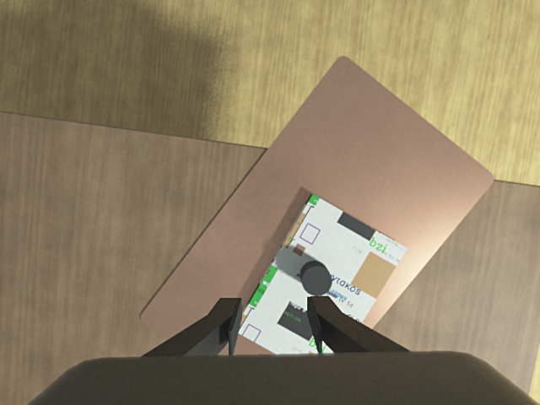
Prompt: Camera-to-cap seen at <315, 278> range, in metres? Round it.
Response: 0.41 metres.

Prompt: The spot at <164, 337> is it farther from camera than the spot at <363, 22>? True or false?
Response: False.

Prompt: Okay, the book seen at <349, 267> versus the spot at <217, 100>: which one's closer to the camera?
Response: The book seen at <349, 267>.

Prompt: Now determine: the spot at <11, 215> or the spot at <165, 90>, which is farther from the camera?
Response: The spot at <165, 90>.

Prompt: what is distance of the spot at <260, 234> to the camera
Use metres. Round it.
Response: 0.45 metres.

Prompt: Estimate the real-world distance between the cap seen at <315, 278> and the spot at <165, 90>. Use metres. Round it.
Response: 0.92 metres.

